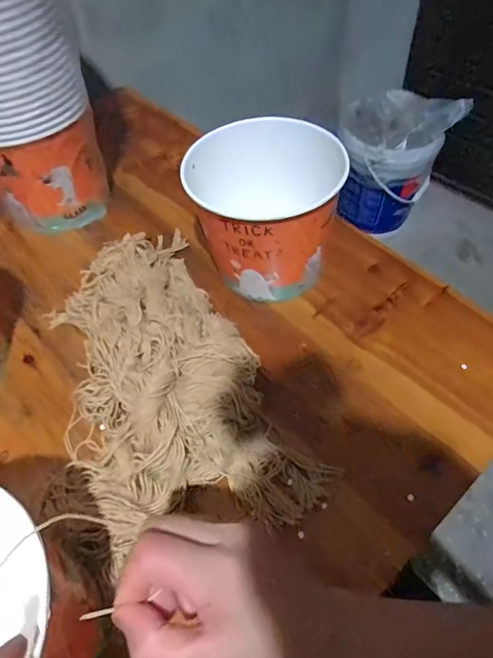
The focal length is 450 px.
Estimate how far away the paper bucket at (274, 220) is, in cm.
48.6
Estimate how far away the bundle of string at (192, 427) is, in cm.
42.5
